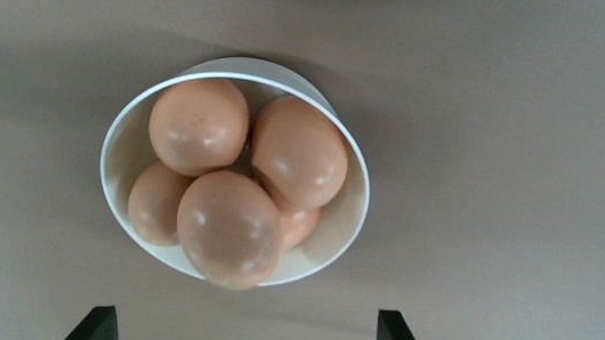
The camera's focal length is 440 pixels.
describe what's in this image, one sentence A white bowl holding several brown eggs sits on a plain greyish surface, with two dark gripper tips visible at the bottom edge.
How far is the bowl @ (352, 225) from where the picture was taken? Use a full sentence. The bowl @ (352, 225) sits 0.207 m from the camera.
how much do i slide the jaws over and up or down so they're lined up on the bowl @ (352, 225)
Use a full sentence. Pointing the fingers straight at the bowl @ (352, 225) calls for a shift of 0.045 m right and 0.023 m up.
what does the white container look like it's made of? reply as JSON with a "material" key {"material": "smooth plastic or ceramic"}
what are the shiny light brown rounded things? brown eggs
